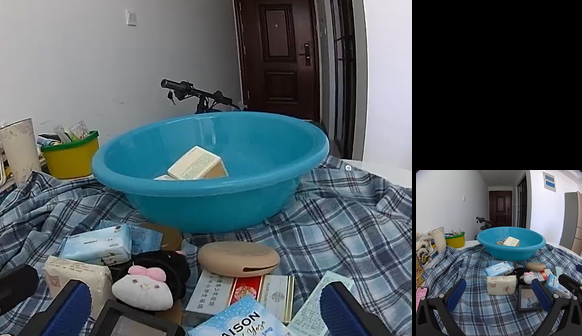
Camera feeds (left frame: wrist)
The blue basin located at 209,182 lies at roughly 10 in from the camera.
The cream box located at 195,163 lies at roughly 15 in from the camera.
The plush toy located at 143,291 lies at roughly 7 in from the camera.
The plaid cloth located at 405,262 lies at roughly 9 in from the camera.
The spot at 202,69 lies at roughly 98 in from the camera.
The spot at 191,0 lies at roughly 85 in from the camera.
